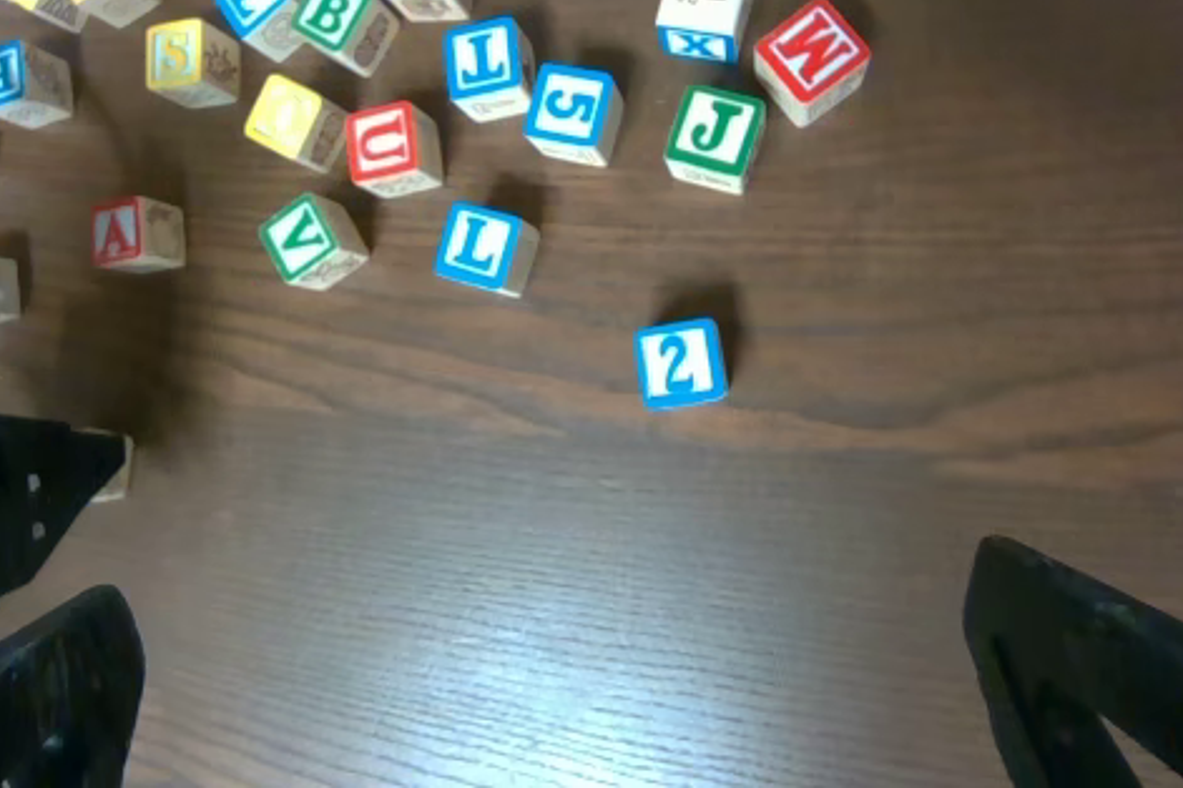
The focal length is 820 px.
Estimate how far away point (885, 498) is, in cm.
30.4
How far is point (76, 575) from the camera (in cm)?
40.4
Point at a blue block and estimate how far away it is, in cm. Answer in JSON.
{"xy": [674, 347], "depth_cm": 29.9}
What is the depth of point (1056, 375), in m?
0.291
